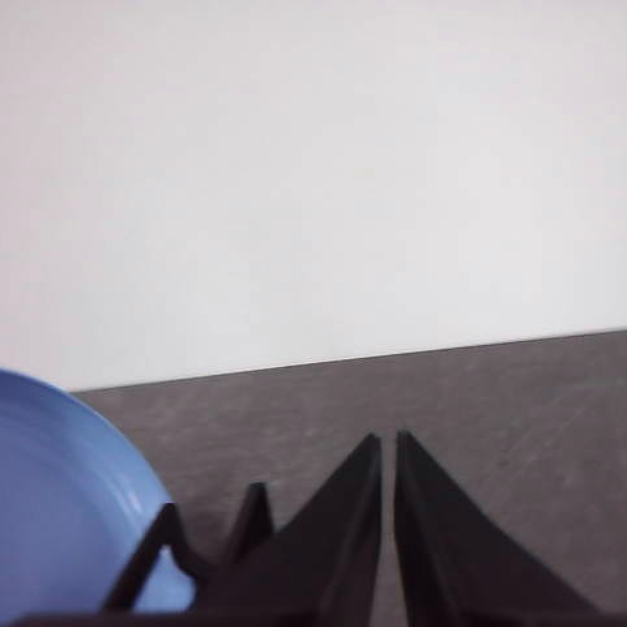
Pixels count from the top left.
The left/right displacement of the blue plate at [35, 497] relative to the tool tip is 19.7 cm left.
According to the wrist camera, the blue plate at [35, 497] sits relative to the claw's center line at 14.6 cm down.
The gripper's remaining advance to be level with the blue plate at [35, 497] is 16.9 cm.
